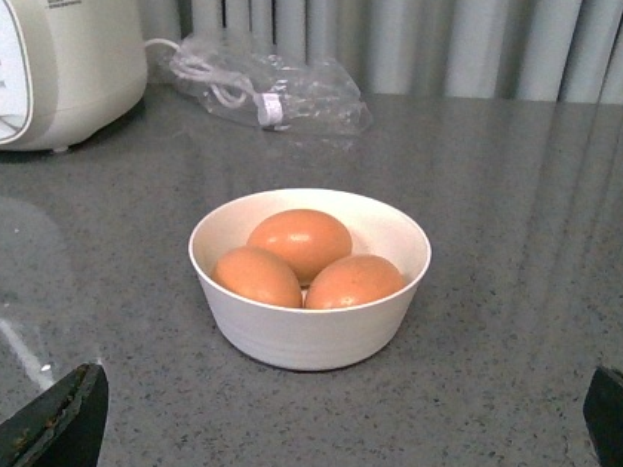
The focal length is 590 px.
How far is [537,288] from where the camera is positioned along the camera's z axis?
34.6cm

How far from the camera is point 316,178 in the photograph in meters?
0.476

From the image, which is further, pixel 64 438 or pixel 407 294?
pixel 407 294

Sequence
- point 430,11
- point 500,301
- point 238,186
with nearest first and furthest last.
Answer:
point 500,301, point 238,186, point 430,11

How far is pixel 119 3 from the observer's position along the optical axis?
50.2cm

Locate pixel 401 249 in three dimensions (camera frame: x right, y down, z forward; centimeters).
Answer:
(4.7, 0.9, 31.1)

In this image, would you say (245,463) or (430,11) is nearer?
(245,463)

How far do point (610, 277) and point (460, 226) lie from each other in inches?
3.89

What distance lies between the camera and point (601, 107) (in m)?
0.663

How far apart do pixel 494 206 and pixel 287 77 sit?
233 millimetres

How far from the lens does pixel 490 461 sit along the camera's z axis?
0.234m

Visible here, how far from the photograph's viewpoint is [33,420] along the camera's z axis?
7.9 centimetres

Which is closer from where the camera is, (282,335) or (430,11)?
(282,335)

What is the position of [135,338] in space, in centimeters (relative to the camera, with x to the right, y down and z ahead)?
(-8.9, 5.3, 29.3)

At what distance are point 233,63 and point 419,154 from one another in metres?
0.220

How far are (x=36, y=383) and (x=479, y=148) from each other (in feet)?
1.391

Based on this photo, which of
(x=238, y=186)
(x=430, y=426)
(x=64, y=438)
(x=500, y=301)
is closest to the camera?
(x=64, y=438)

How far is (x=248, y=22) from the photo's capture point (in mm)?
671

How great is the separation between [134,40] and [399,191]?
0.937 ft

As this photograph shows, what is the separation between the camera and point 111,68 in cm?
50.0

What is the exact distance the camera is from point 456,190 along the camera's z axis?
46.3 cm

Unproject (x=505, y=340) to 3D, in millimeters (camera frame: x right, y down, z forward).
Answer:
(99, 55, 303)
